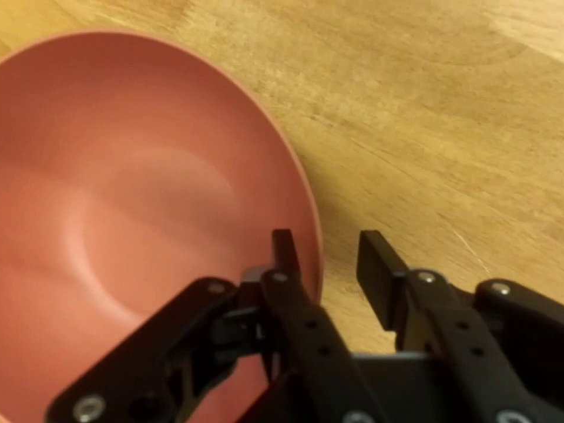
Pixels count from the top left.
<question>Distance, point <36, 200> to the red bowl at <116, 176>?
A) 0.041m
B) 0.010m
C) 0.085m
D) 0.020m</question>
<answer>A)</answer>
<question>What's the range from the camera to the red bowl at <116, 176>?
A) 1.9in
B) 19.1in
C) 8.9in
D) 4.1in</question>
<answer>C)</answer>
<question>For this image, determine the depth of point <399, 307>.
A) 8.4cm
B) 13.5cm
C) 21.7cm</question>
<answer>B)</answer>
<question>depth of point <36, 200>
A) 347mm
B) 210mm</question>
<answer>B)</answer>
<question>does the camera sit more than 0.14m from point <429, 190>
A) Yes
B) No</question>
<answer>A)</answer>
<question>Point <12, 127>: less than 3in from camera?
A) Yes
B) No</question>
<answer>B)</answer>
